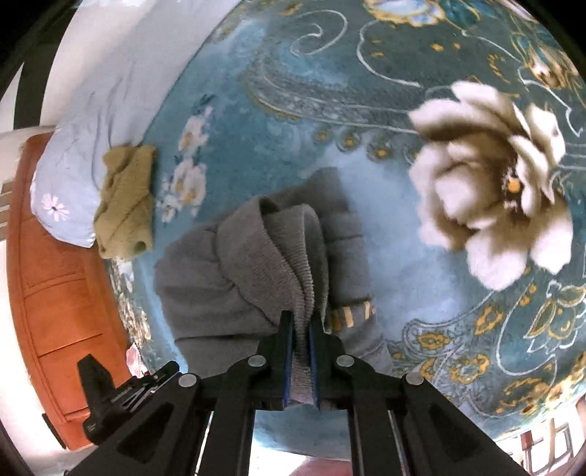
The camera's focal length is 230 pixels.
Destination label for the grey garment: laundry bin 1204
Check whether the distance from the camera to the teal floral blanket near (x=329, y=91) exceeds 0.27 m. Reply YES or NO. NO
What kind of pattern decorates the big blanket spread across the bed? large flowers and swirling scrolls
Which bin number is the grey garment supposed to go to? bin 1204
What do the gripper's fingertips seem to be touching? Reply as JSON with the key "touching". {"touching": "grey garment"}
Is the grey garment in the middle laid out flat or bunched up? The grey garment is bunched up in loose folds.
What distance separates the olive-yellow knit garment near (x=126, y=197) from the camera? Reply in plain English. 0.349 m.
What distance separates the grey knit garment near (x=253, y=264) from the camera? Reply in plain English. Looks like 0.132 m.
